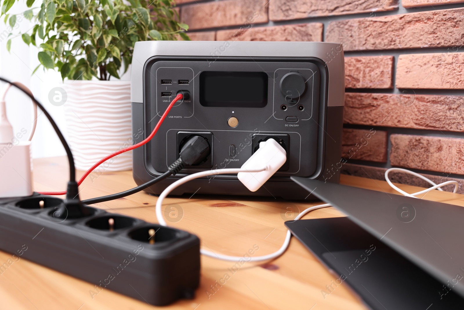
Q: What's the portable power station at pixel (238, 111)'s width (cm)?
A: 26.2 cm.
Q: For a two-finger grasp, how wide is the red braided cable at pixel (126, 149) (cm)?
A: 0.4 cm.
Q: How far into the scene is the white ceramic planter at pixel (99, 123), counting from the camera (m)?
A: 0.797 m.
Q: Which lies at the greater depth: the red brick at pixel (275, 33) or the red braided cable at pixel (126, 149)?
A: The red brick.
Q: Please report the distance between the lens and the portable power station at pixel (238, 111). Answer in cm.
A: 62.9 cm.
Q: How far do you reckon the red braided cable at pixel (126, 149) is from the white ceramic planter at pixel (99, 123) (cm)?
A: 20.6 cm.
